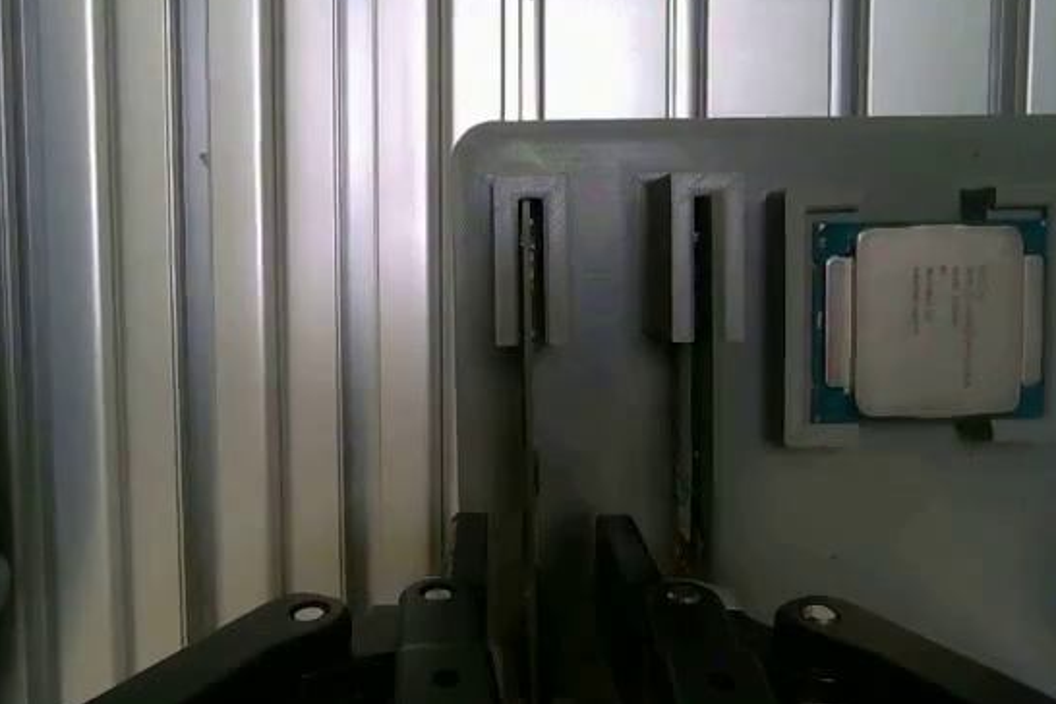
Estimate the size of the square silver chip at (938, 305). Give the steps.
Real size ~ 4.2 cm
Opposite edges: (938, 225), (938, 416)
Size in pixels = 416 - 225 = 191 px
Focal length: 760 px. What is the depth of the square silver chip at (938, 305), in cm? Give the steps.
Distance = focal length * real size / size in pixels = 760 * 4.2 / 191 = 16.7 cm
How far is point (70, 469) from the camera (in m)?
0.188
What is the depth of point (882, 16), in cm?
18.4
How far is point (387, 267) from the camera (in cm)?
18.8
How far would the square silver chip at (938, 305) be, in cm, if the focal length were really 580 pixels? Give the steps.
Distance = focal length * real size / size in pixels = 580 * 4.2 / 191 = 12.8 cm
